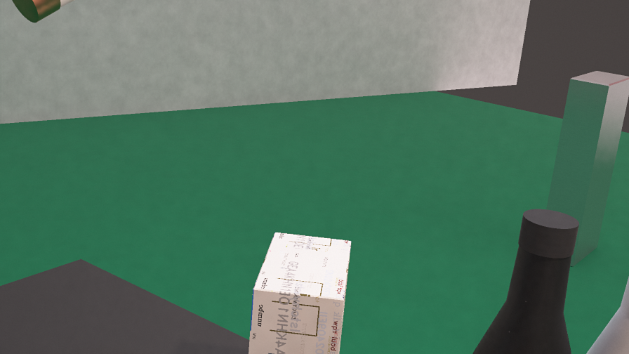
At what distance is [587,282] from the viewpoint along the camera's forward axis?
8.278ft

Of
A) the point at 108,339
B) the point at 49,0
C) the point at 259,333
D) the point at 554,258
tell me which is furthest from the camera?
the point at 108,339

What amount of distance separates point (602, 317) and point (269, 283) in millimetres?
1988

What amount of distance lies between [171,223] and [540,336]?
2.333 m

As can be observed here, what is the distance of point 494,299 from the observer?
7.689 ft

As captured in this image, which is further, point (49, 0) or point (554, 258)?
point (49, 0)

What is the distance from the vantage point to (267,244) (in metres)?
2.595

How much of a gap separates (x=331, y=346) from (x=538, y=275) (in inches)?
6.03

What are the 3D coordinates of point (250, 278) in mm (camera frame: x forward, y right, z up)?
(2340, -186, -297)

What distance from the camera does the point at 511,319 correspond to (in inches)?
17.62

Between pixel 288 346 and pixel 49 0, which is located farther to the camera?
pixel 288 346

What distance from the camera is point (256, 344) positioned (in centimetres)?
52.8

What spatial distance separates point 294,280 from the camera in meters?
0.533

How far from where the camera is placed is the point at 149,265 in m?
2.363

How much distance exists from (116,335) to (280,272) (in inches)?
10.15

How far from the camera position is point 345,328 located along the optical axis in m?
2.101

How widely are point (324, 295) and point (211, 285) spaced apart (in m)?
1.798

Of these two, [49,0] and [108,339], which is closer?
[49,0]

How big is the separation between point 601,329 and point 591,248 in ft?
1.916

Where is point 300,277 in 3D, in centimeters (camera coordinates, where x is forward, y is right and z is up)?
(53.9, -0.9, -6.7)

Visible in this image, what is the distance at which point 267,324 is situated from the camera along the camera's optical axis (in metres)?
0.523

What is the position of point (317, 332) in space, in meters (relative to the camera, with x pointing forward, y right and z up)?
(0.522, 0.002, -0.101)

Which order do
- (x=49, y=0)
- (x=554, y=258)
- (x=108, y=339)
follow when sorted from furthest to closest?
(x=108, y=339) → (x=49, y=0) → (x=554, y=258)
